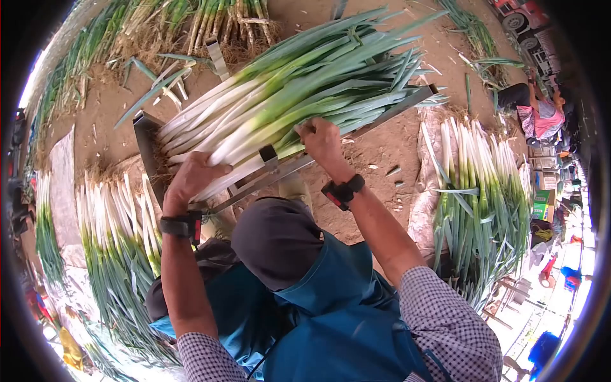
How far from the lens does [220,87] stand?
427mm

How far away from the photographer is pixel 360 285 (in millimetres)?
310

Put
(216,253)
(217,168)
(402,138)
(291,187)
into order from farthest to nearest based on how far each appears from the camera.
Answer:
(402,138) > (291,187) > (216,253) > (217,168)

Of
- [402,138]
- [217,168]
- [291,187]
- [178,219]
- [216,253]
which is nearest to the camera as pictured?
[178,219]

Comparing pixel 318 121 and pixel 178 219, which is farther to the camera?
pixel 318 121

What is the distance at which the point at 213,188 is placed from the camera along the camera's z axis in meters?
0.455

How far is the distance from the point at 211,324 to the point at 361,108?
1.736ft

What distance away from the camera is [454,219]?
0.815 m

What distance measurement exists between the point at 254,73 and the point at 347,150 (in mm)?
471

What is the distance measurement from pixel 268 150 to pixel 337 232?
1.833 feet

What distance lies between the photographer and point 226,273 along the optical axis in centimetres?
41.2

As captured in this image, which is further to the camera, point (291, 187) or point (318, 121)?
point (291, 187)

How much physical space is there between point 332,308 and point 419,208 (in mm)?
726

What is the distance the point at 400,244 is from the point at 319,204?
465mm

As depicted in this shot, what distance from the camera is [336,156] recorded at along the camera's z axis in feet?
1.214

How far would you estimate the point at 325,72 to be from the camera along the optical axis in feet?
1.342

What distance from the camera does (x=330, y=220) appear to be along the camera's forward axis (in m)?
0.766

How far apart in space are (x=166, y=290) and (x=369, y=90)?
1.928 ft

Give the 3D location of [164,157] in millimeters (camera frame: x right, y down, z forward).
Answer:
(-367, -85, 412)

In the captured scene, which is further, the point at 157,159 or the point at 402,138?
the point at 402,138

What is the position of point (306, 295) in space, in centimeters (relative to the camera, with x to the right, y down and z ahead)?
(0.3, 17.7, 29.6)

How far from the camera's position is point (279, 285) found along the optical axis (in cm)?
28.8

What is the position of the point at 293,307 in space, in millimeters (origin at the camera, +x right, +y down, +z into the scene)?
(-25, 247, 359)
